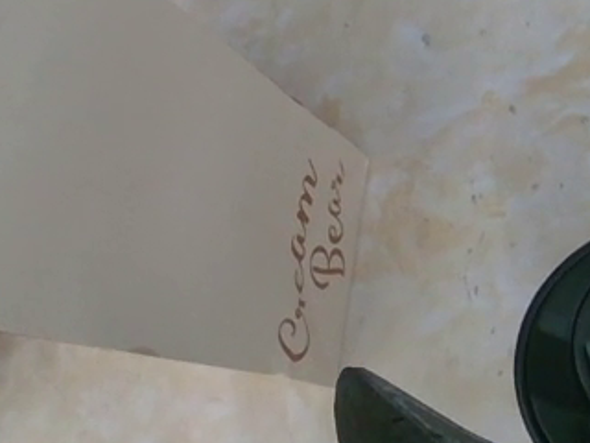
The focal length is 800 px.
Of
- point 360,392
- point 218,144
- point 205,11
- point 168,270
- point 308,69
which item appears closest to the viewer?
point 360,392

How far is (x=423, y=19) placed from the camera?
0.406 m

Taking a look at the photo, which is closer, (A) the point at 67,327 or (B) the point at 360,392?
(B) the point at 360,392

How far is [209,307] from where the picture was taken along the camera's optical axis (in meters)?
0.283

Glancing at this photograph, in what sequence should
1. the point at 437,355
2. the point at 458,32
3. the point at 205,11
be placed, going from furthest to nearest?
the point at 205,11 → the point at 458,32 → the point at 437,355

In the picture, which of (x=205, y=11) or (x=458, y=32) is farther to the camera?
(x=205, y=11)

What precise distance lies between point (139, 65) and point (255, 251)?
9.6 cm

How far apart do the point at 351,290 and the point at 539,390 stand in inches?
6.04

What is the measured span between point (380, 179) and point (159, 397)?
0.535ft

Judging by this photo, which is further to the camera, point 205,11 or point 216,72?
point 205,11

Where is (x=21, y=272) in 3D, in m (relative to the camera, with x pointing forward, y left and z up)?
(0.204, 0.073, -0.013)

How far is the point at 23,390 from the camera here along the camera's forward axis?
1.548ft

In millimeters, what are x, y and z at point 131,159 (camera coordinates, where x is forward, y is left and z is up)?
(242, 50, 19)

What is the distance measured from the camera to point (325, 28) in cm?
43.1

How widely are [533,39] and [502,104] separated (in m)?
0.031

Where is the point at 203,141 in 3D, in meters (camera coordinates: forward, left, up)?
(0.275, 0.032, 0.027)

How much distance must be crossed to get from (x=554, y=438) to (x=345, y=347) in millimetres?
154

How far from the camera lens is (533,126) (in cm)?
36.9

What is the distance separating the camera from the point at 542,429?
0.784 ft

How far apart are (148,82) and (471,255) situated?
7.08 inches

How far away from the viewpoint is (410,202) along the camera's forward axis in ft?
1.266

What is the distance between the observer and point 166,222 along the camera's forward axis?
0.260 metres

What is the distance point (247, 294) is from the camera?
0.305 metres
